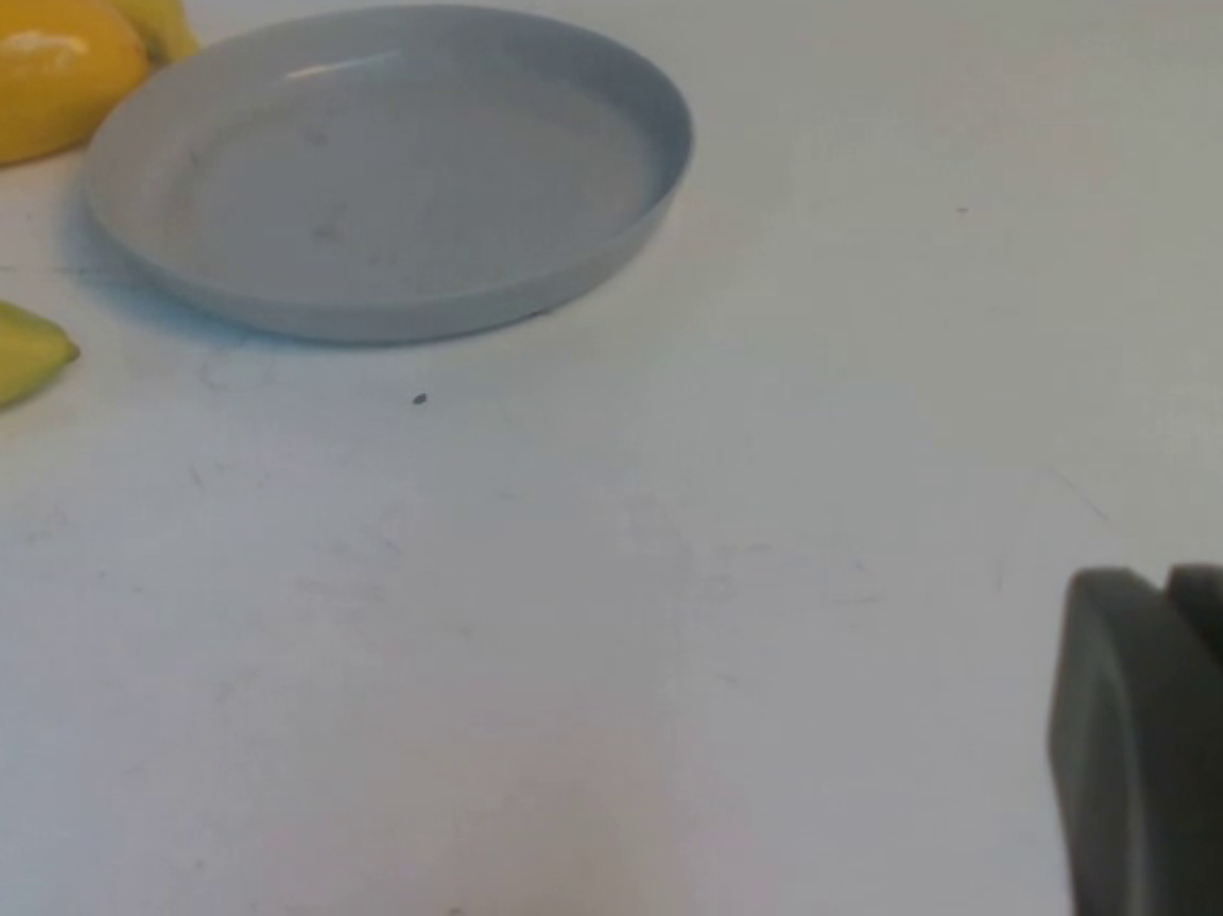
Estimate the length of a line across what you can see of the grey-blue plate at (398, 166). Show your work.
Real span: about 19.1 cm
Edge pixels: (85, 206), (691, 146)
Span in pixels = sqrt((691 - 85)^2 + (206 - 146)^2) = 609 px
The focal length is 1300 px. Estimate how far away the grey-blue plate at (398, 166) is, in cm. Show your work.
Distance = focal length * real span / span in pixels = 1300 * 19.1 / 609 = 40.8 cm
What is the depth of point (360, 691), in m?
0.287
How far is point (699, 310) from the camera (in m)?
0.394
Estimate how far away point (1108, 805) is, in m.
0.104
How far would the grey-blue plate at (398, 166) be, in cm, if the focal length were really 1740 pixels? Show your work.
Distance = focal length * real span / span in pixels = 1740 * 19.1 / 609 = 54.6 cm
